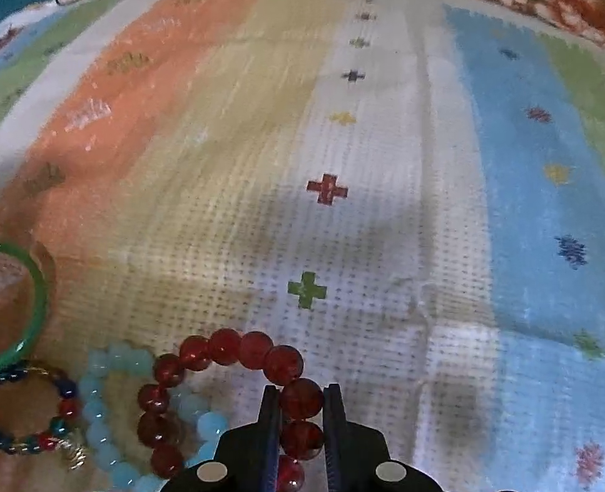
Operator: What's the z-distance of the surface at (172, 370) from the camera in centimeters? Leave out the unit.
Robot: 13.6
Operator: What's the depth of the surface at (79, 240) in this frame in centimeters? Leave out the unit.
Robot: 18.8
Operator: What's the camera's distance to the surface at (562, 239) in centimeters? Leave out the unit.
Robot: 18.2
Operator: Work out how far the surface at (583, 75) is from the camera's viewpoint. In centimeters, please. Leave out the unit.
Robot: 30.5
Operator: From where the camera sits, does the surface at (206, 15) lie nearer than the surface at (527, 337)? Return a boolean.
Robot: false
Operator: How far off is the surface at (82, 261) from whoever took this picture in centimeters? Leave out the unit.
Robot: 18.0
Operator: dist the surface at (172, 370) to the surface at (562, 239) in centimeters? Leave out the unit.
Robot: 20.9
